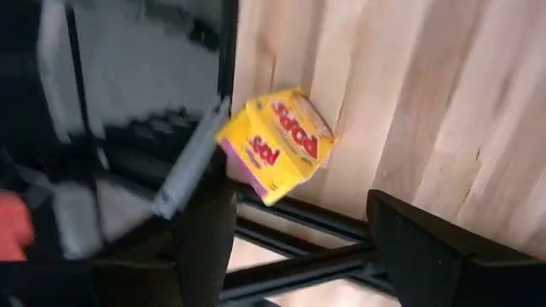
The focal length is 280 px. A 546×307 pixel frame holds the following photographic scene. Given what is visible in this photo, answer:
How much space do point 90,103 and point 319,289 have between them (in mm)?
445

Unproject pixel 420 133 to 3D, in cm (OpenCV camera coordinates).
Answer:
(14.0, -2.0, 27.2)

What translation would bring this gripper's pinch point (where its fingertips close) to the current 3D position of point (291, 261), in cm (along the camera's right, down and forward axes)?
(0.1, 7.9, 14.0)

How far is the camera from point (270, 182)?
8.14 inches

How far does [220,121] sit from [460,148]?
25.7cm

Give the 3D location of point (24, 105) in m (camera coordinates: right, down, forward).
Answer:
(-0.438, -0.083, 0.472)

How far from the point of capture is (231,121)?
0.21 metres

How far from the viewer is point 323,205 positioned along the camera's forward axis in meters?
0.34

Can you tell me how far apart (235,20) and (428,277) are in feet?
1.03

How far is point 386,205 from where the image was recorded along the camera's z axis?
89 millimetres

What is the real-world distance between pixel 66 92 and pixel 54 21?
0.10 m

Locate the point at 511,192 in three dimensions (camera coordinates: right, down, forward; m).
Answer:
(0.218, 0.036, 0.257)

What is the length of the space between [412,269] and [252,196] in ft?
0.96

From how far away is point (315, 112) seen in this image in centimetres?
29.5

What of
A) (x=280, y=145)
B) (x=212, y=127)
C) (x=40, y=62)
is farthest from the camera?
(x=40, y=62)

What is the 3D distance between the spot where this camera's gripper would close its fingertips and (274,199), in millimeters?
106

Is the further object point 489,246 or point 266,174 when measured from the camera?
point 266,174

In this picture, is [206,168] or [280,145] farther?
[206,168]

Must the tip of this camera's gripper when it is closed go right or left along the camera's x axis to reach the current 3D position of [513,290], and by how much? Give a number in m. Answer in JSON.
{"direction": "right", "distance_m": 0.030}

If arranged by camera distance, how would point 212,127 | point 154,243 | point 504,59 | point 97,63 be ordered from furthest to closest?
point 97,63 > point 212,127 > point 504,59 > point 154,243

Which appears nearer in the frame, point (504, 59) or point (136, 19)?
point (504, 59)

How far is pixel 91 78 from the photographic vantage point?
417 mm

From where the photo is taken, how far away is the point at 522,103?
0.23 meters

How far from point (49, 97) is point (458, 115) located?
58.8 cm

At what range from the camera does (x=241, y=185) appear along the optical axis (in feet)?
1.21

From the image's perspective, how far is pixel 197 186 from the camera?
32.8cm

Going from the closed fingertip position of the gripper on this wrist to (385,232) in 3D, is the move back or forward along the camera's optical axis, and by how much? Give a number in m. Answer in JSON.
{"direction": "back", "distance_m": 0.018}
